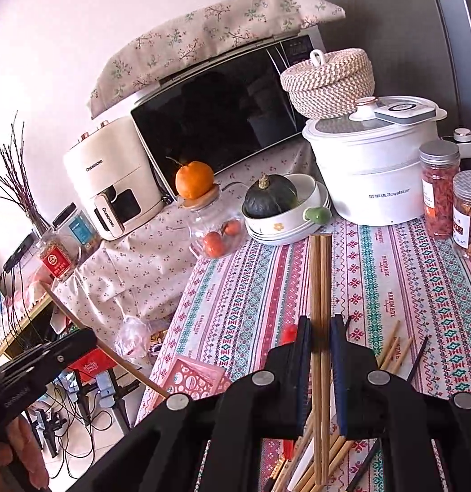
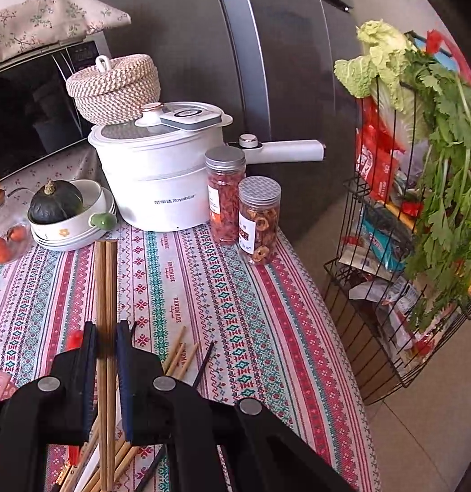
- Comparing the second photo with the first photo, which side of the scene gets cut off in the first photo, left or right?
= right
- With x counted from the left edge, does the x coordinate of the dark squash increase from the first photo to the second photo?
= no
